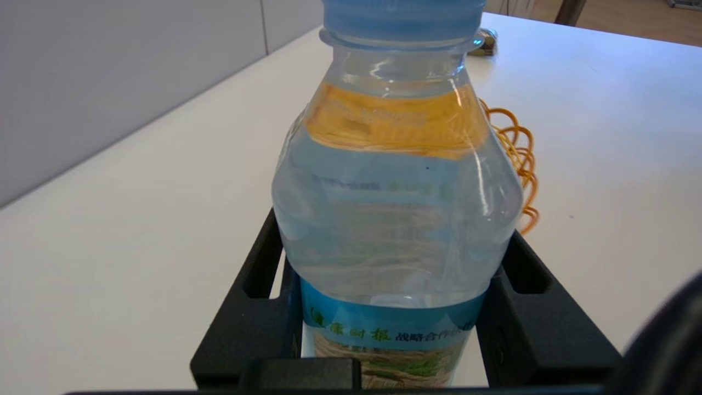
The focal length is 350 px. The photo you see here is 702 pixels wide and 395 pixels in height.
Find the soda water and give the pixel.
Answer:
(395, 180)

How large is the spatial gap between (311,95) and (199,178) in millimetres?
180

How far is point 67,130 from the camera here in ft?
0.945

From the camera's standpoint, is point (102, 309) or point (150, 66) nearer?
point (102, 309)

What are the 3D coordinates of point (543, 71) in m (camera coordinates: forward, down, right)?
(0.474, -0.177, 0.253)

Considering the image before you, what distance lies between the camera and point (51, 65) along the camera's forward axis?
26.0 centimetres

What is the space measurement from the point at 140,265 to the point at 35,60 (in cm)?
16.7

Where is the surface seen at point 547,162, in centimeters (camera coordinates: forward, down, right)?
(32.8, -3.7, 17.8)

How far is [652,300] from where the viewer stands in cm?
22.4

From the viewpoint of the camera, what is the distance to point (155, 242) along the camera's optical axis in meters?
0.249

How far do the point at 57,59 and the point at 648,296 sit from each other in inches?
17.55

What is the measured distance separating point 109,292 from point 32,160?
0.473 ft

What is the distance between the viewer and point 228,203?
28.2cm

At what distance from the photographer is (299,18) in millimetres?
508

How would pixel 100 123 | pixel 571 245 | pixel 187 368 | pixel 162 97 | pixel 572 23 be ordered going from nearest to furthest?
pixel 187 368 < pixel 571 245 < pixel 100 123 < pixel 162 97 < pixel 572 23

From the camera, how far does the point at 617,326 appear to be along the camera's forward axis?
8.31 inches

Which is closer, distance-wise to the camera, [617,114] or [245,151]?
[245,151]

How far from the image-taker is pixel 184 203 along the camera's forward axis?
0.280 m
